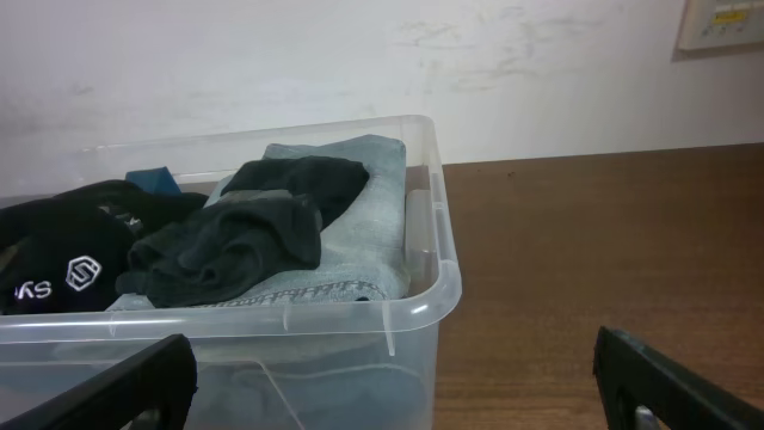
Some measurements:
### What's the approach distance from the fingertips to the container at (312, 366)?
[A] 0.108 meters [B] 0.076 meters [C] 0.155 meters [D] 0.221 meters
B

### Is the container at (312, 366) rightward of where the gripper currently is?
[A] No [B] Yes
A

